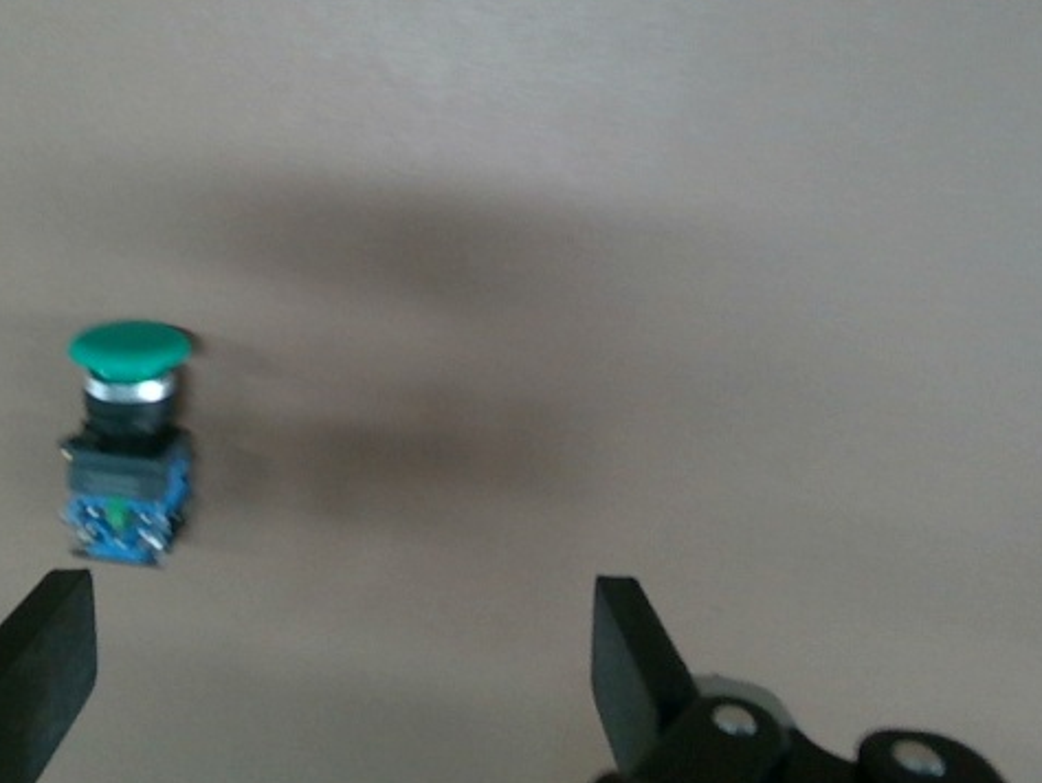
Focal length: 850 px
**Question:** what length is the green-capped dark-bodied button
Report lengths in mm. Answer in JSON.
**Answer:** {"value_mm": 38}

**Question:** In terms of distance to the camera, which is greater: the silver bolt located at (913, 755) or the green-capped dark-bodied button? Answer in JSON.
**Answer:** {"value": "green-capped dark-bodied button"}

